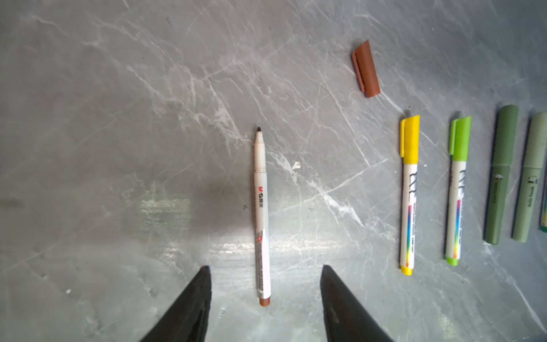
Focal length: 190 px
From the fingertips, how far forward (along the gripper axis) is the white-barrelled pen at (x=261, y=179) (centimetres)? Round it. Digits only.
Answer:
7
Which way, up or down in the wrist camera picture, should the jaws move so they point straight at the white-barrelled pen at (x=261, y=179)?
Answer:
up
Estimate how much forward motion is left before the fingertips draw level with the brown cap at (x=361, y=56). In centimetres, please. Round it. Digits only.
Answer:
12
How far forward, along the gripper's axis, is the yellow cap at (x=409, y=124) from the tips of the jaws (centimetres)? Round it. Digits only.
Answer:
11
